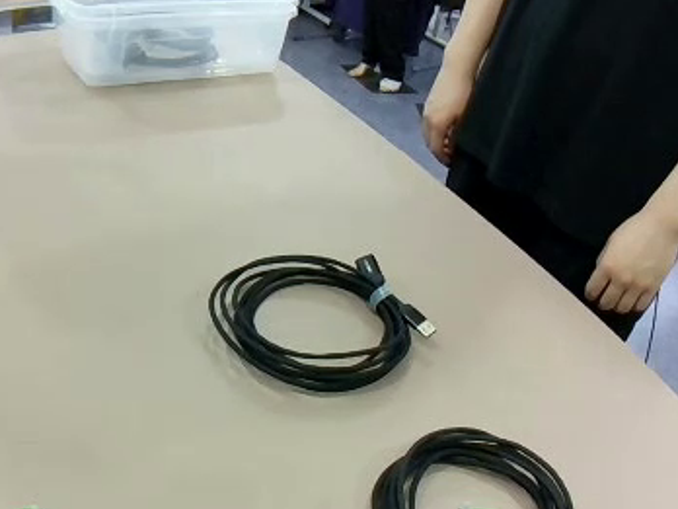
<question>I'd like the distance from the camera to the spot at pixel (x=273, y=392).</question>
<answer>498 mm.</answer>
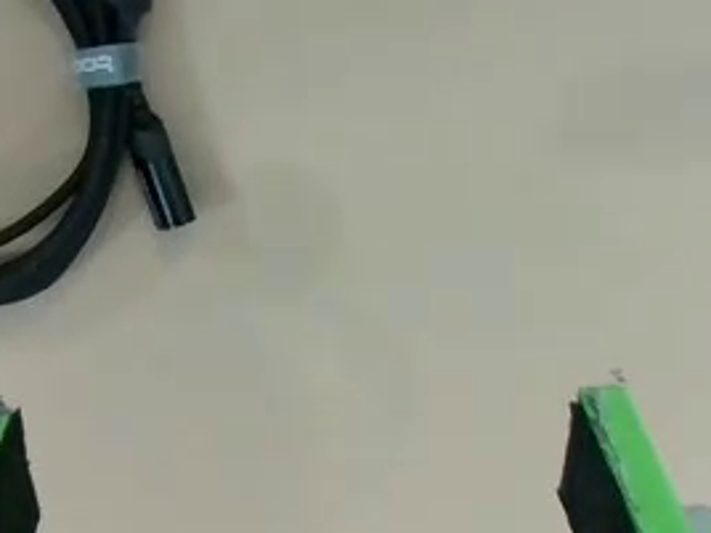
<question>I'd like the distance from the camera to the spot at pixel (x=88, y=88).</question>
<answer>260 mm.</answer>
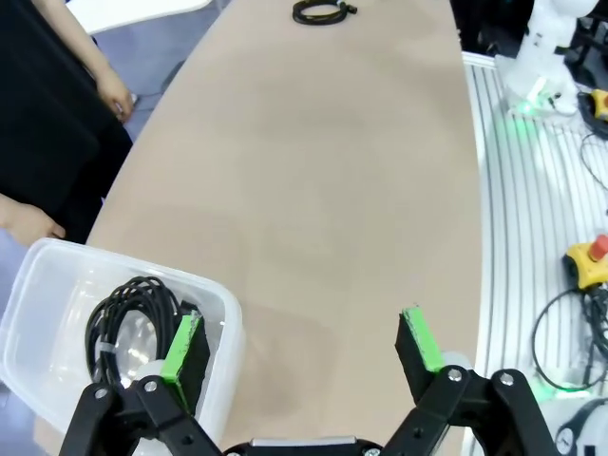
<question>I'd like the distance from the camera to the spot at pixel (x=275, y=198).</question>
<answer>490 mm.</answer>
